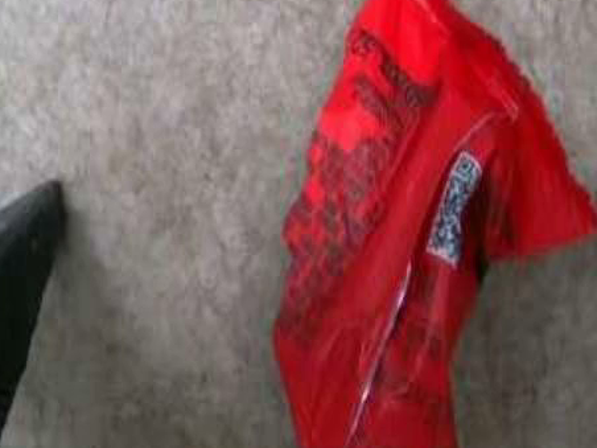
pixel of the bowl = Bowl not found.
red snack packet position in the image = 404,280
